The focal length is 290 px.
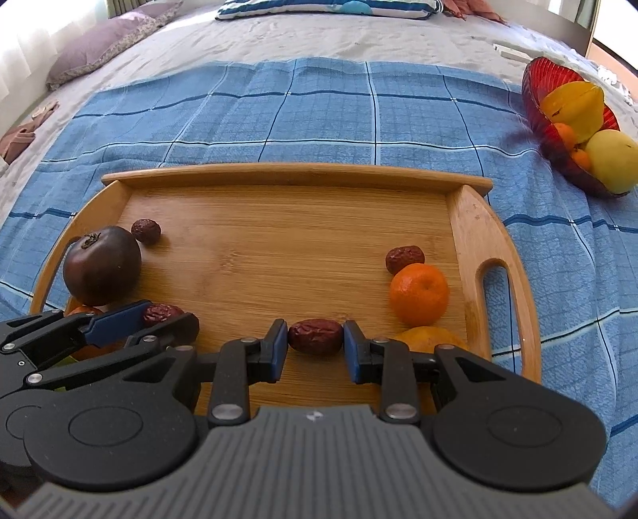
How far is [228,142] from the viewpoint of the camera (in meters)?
0.286

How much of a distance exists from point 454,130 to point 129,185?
1.150 ft

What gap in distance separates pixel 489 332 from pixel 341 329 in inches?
4.13

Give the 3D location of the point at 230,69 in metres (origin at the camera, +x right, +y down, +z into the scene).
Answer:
(-0.128, -0.279, 0.374)

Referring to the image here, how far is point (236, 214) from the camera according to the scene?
22.8 cm

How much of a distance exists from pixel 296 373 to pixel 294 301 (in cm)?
4.7

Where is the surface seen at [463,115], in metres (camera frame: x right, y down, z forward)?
(0.180, -0.170, 0.303)

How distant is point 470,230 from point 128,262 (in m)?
0.244

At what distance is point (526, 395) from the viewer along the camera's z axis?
0.173 ft

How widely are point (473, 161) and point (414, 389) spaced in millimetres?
264

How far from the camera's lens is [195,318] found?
0.168 meters

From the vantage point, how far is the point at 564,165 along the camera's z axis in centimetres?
23.9

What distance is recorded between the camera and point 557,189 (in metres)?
0.237

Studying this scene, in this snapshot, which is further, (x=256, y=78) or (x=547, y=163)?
(x=256, y=78)

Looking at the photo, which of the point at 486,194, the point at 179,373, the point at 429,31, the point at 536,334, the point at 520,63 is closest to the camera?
the point at 179,373

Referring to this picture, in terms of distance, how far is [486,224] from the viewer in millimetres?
189

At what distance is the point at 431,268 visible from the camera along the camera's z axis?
0.162 m

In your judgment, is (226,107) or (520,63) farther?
(520,63)

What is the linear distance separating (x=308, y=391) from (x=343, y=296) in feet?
0.210

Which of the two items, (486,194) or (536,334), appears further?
(486,194)

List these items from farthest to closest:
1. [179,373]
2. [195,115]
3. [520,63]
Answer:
[520,63] > [195,115] > [179,373]

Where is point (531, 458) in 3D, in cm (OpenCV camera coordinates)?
(4.0, 3.8, 3.4)

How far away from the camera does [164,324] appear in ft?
0.478
